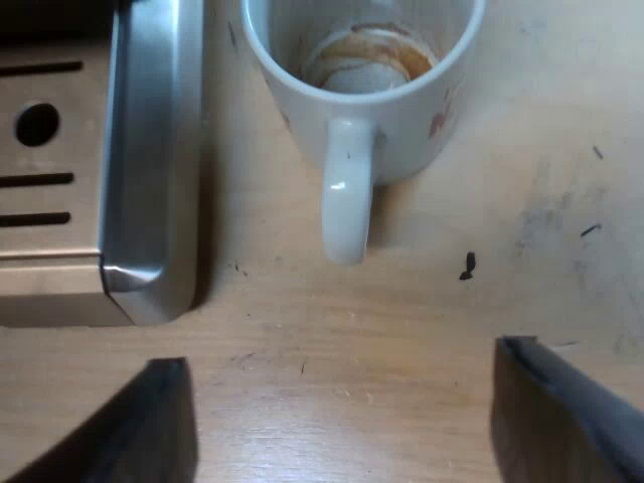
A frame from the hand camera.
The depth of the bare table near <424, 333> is 0.272 m.
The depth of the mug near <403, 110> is 0.206 m.
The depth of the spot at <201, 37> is 0.282 m.
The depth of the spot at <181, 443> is 0.108 m.
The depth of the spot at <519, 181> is 0.282 m.
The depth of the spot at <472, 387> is 0.265 m.
